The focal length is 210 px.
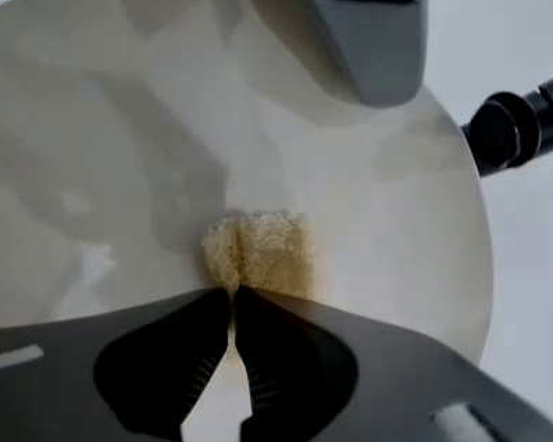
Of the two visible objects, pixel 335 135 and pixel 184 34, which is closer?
pixel 184 34

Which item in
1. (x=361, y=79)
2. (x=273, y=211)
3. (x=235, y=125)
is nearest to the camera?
(x=361, y=79)

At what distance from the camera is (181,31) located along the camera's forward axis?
0.202ft

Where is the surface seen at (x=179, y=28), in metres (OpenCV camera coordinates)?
(-0.039, -0.082, 0.061)

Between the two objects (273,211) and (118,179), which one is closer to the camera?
(118,179)

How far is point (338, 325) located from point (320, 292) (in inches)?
2.38

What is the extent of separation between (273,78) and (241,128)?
0.088 feet

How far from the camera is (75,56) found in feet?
0.163

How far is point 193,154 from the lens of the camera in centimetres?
8.6

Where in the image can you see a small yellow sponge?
(259, 250)

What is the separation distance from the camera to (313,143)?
0.098m

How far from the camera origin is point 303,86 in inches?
3.30

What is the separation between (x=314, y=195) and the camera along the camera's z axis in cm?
10.9

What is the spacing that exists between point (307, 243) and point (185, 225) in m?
0.071

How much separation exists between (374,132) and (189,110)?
0.090 m

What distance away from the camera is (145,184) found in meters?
0.083

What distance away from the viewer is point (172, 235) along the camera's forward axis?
0.095m

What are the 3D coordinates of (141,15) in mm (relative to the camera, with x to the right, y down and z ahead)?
(-57, -90, 53)
